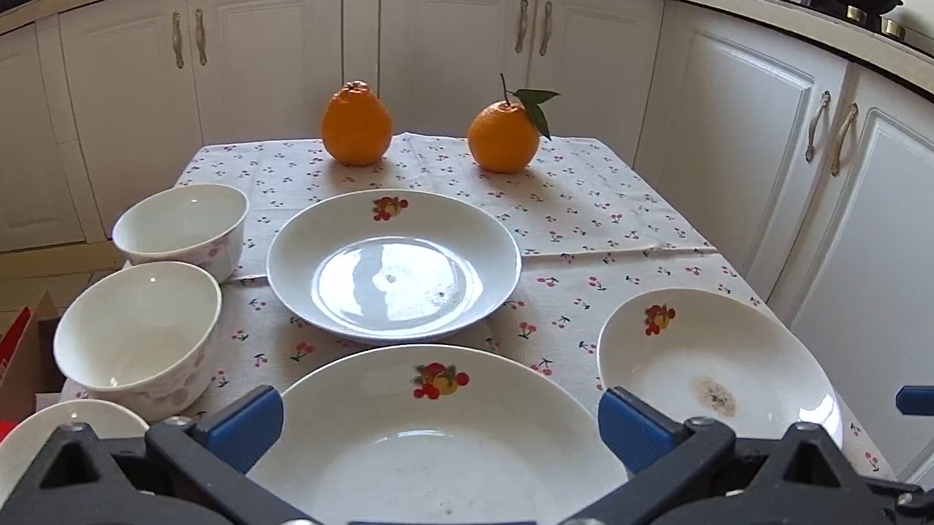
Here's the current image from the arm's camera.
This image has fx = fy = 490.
the orange at (355, 125) how wide
Answer in a sentence. Answer: Width-wise, the orange at (355, 125) comes in at 7.8 cm.
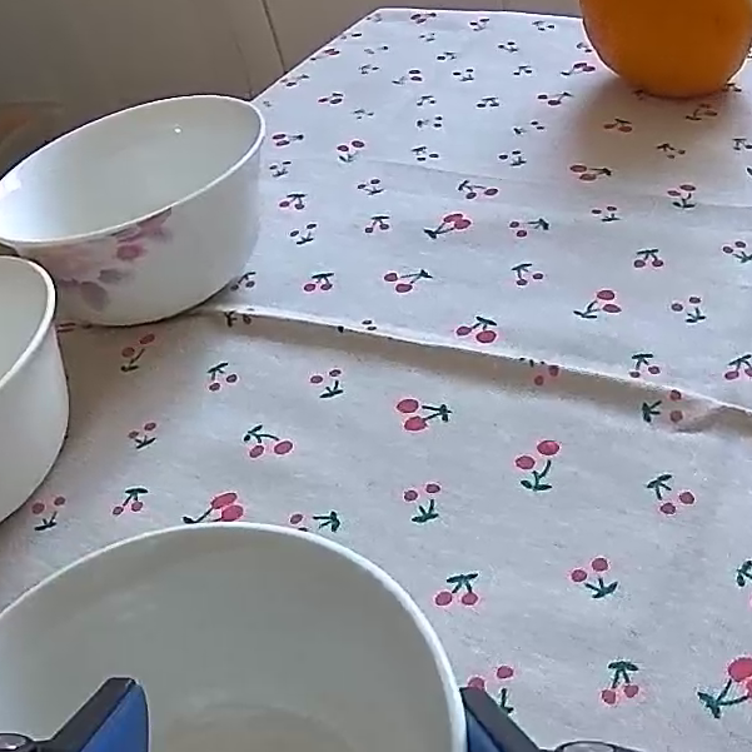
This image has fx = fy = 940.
the white bowl at (128, 238) how wide
Answer in a sentence. Answer: Width-wise, the white bowl at (128, 238) comes in at 8.2 cm.
